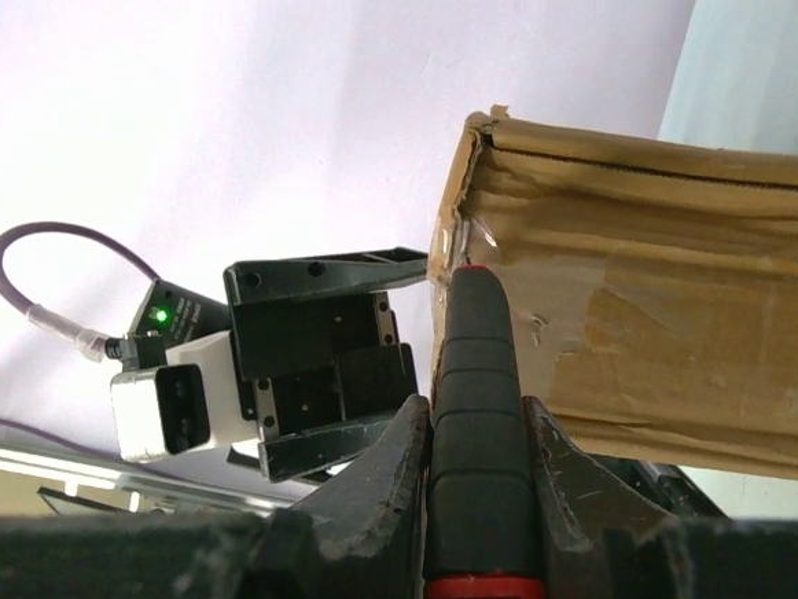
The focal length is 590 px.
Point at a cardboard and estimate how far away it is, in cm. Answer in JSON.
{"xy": [756, 291], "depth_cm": 22.4}
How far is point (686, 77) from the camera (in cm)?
76.0
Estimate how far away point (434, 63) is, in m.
0.839
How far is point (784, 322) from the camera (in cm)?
22.7
